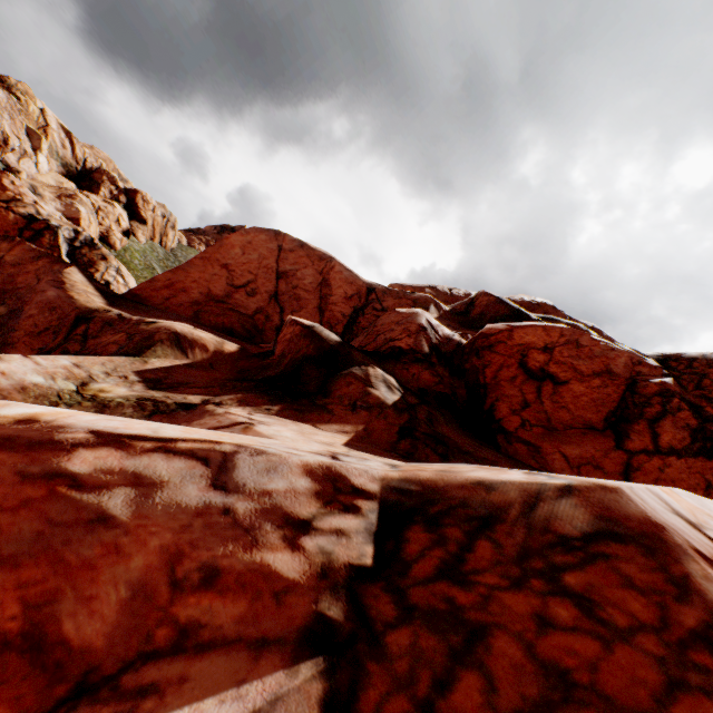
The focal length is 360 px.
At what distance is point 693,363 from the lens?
45.3ft

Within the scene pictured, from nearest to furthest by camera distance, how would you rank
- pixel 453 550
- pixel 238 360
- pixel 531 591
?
pixel 531 591 < pixel 453 550 < pixel 238 360

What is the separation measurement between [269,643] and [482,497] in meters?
2.69

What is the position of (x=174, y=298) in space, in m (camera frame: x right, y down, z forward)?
(-12.27, -3.94, 24.02)

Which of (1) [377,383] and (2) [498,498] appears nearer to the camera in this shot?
(2) [498,498]

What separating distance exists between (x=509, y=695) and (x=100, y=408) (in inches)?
383

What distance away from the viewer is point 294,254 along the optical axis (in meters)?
27.4

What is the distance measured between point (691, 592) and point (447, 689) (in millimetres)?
2211

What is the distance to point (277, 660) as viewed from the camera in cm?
283

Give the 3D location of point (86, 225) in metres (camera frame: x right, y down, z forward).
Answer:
(-27.16, -13.16, 35.84)

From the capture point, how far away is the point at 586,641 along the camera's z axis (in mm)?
2732

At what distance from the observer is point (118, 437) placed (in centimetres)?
406

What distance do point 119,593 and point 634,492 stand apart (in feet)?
17.5

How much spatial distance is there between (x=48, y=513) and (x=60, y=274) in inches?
705

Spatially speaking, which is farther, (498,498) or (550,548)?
(498,498)

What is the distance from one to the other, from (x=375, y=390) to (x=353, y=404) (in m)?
0.98

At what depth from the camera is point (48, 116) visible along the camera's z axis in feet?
139

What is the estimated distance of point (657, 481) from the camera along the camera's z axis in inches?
428

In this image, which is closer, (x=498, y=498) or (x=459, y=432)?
(x=498, y=498)

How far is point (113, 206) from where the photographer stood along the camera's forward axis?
44688mm

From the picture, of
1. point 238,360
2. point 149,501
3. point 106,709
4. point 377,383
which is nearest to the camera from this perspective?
point 106,709

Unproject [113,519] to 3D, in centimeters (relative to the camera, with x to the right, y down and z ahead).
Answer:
(-217, 146, 318)

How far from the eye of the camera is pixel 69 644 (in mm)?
2854
